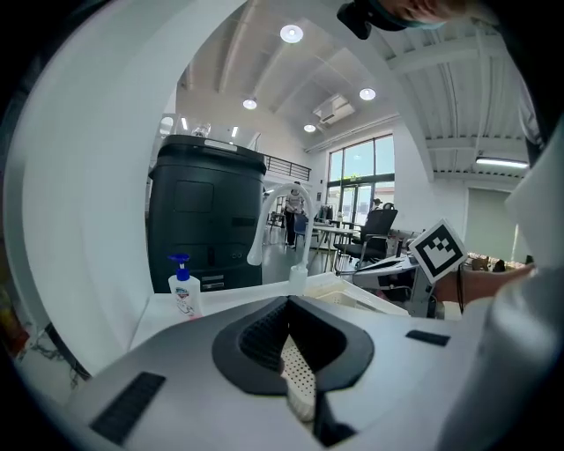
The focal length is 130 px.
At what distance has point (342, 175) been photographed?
5.295 m

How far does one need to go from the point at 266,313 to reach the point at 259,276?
700 millimetres

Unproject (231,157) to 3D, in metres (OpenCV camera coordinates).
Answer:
(-0.224, -0.299, 0.496)

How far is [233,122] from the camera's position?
424.9 centimetres

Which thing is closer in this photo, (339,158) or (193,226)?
(193,226)

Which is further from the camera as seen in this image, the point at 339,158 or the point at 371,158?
the point at 339,158

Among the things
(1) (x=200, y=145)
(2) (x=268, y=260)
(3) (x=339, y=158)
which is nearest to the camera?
(1) (x=200, y=145)

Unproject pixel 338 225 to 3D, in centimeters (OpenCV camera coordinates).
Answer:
(106.2, -6.7, 250.9)

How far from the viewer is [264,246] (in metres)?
2.940

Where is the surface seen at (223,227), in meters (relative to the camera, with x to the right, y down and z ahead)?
(-0.265, -0.003, 0.544)

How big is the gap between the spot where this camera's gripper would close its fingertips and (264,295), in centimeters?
34.9

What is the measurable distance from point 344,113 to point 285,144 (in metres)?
2.823

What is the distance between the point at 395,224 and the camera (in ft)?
10.911

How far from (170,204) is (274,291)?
510 millimetres

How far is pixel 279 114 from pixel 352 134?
122.27 inches

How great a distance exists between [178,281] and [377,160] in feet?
18.891

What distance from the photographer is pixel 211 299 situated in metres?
0.329

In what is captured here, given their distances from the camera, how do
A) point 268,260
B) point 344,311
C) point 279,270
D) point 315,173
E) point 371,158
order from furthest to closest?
point 315,173 → point 371,158 → point 268,260 → point 279,270 → point 344,311

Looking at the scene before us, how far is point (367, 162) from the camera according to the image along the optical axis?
4262 millimetres

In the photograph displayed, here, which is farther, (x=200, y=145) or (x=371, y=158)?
(x=371, y=158)

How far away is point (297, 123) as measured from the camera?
5091 millimetres

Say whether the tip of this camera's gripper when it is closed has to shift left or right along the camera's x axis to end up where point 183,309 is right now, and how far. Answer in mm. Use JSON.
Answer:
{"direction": "left", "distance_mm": 245}

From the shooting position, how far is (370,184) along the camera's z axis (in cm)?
425.7

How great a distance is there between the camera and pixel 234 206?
1.846ft

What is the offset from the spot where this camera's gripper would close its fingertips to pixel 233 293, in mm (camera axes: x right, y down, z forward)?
(-166, 150, 263)

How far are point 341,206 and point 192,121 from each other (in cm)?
684.8

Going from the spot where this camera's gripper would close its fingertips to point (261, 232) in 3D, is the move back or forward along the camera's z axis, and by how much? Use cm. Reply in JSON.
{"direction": "forward", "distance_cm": 13.4}
